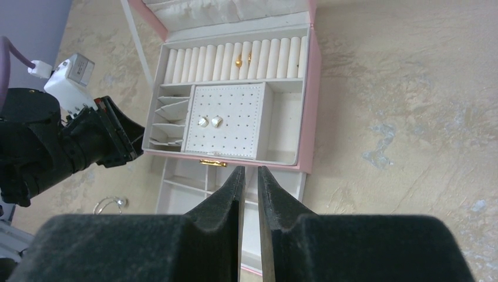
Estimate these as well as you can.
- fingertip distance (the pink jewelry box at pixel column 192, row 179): 279 millimeters
